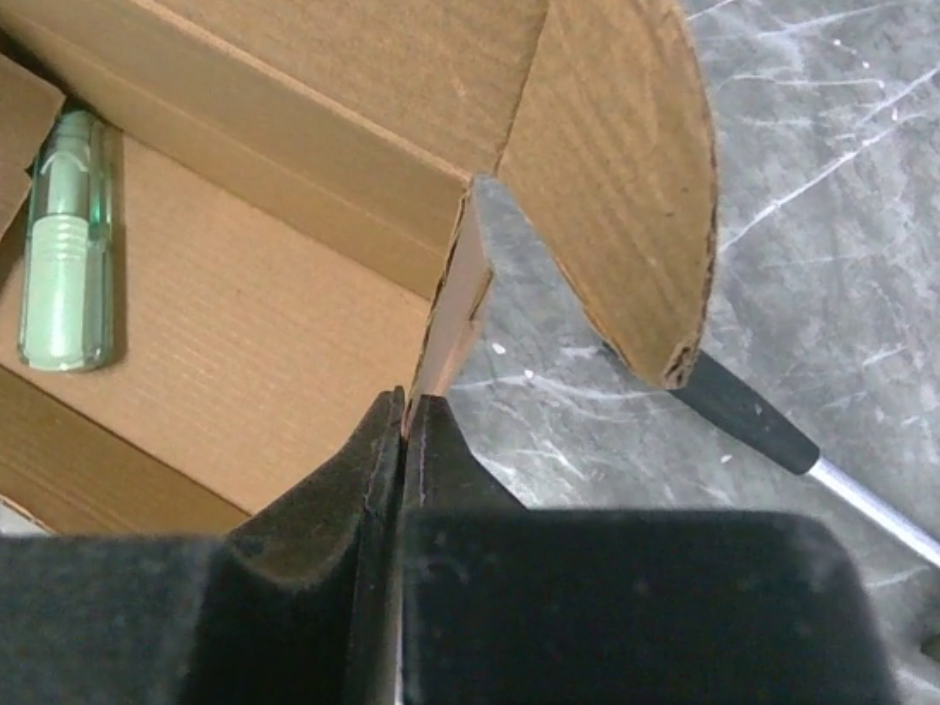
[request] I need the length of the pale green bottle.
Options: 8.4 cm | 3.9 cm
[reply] 8.4 cm
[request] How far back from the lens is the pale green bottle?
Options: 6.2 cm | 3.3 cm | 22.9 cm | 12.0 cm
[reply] 22.9 cm
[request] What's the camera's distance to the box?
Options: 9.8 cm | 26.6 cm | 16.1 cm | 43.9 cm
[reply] 9.8 cm
